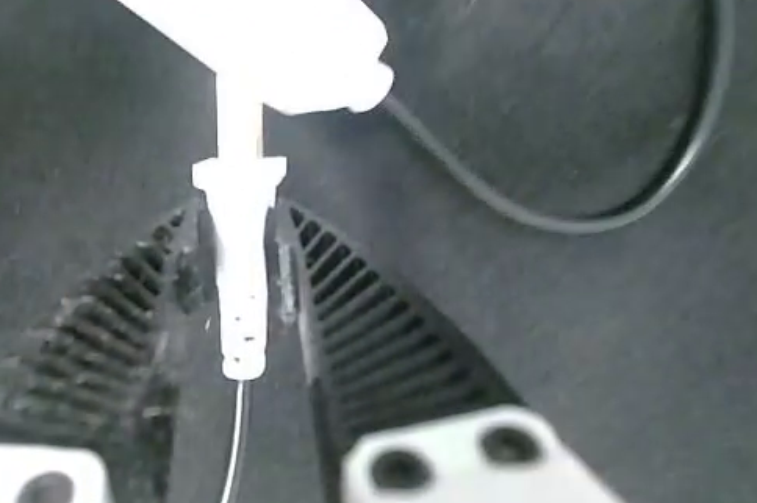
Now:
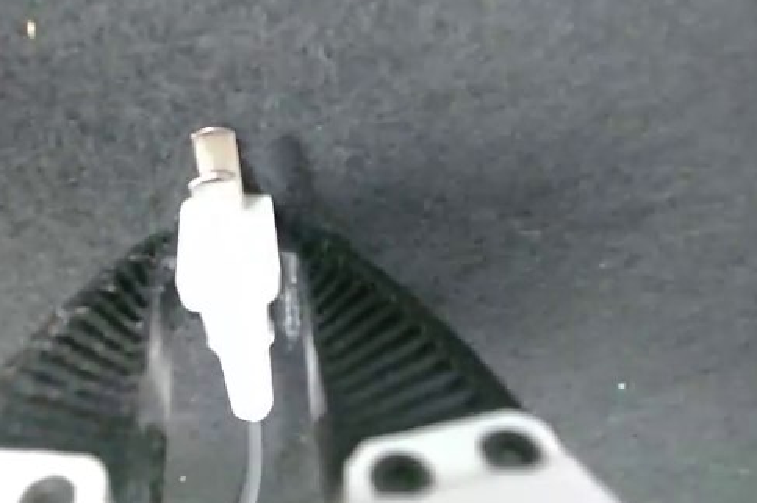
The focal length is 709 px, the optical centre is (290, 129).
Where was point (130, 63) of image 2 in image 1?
hidden
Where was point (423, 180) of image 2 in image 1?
hidden
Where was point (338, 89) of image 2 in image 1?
hidden
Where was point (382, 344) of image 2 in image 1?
on the gripper
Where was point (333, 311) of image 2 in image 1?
on the gripper
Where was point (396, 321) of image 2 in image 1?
on the gripper
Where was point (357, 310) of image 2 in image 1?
on the gripper
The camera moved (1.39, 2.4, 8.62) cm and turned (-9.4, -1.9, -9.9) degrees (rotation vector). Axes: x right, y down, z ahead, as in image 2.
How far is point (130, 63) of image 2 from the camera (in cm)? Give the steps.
Same point in image 1: hidden, so can't triangulate
Depth ≈ 12.5 cm
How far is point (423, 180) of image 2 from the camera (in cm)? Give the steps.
Same point in image 1: hidden, so can't triangulate
Depth ≈ 13.6 cm
